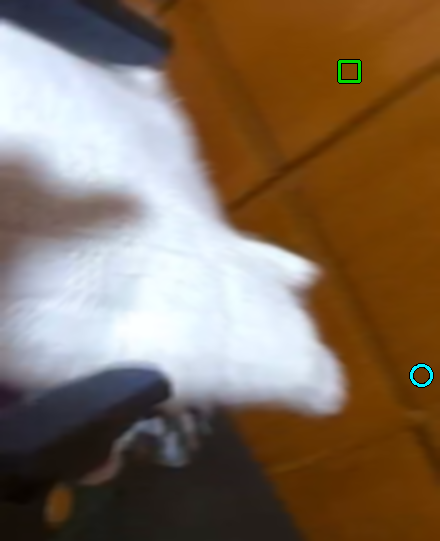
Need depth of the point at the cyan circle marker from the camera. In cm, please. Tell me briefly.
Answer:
Approximately 64.0 cm.
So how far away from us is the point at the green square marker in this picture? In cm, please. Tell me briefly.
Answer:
The point at the green square marker sits about 63.8 cm away.
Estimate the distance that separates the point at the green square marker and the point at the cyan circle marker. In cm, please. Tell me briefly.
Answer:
Roughly 42.2 cm.
